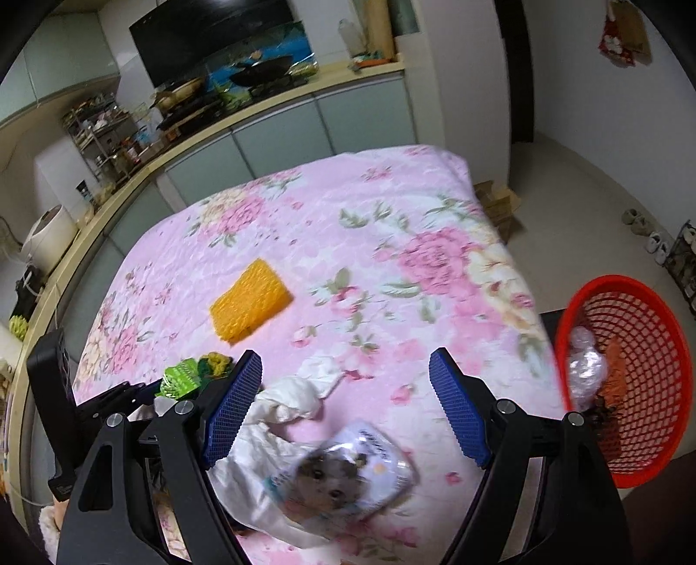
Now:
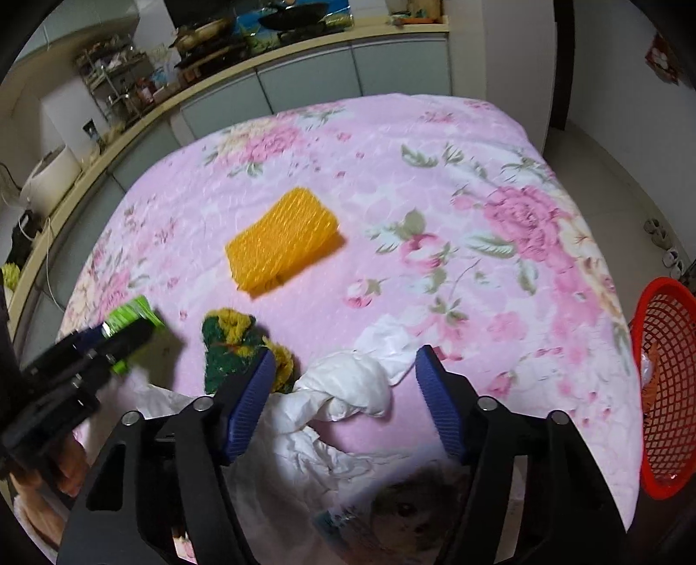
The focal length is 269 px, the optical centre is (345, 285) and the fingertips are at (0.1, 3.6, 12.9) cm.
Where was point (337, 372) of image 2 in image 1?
[280, 387]
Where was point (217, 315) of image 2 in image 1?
[207, 357]
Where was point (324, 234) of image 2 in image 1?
[274, 296]
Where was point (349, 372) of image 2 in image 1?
[287, 387]
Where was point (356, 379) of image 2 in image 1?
[291, 391]
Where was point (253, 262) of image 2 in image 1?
[229, 319]
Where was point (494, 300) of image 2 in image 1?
[400, 332]
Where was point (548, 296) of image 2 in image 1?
[448, 322]
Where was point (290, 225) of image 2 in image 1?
[253, 290]
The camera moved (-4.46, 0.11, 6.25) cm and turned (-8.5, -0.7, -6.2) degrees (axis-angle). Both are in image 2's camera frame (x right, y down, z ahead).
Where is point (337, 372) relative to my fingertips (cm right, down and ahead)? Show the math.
In image 1: (280, 387)
Lens distortion: too large to triangulate
Depth by eye ≈ 11.4 cm
Right of the camera = (x - centre x) · depth / focal length = (337 - 345) · 11.4 / 269 = -0.3 cm
Down from the camera = (y - centre y) · depth / focal length = (372 - 285) · 11.4 / 269 = 3.7 cm
Offset = (right, down, depth) - fingertips = (-0.3, 3.7, 11.4) - (0.1, 3.6, 12.9) = (-0.4, 0.1, -1.5) cm
Between the fingers? yes
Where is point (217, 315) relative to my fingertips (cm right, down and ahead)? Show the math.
In image 1: (207, 357)
Lens distortion: too large to triangulate
Depth by eye ≈ 14.9 cm
Right of the camera ≈ -7.8 cm
Down from the camera ≈ 1.8 cm
Offset = (right, down, depth) - fingertips = (-7.8, 1.8, 14.9) - (0.1, 3.6, 12.9) = (-7.9, -1.8, 2.0) cm
Between the fingers? no
